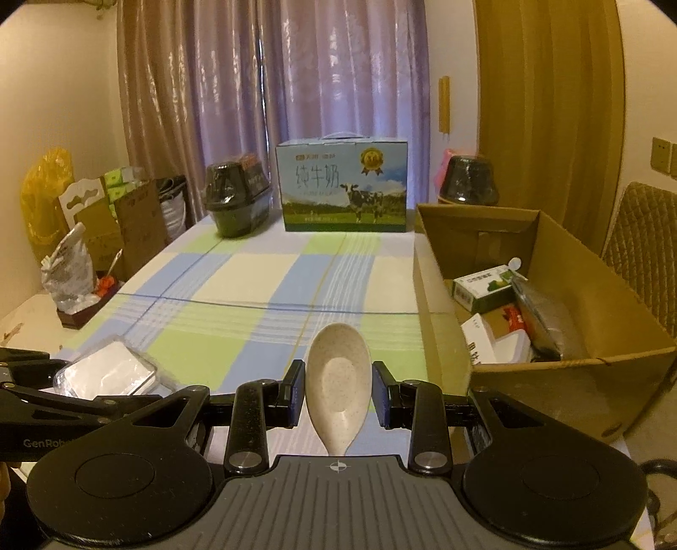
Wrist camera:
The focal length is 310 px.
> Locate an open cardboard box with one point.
(550, 381)
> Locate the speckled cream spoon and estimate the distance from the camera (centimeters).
(339, 381), 14.4 centimetres
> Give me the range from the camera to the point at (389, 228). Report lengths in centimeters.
67.9
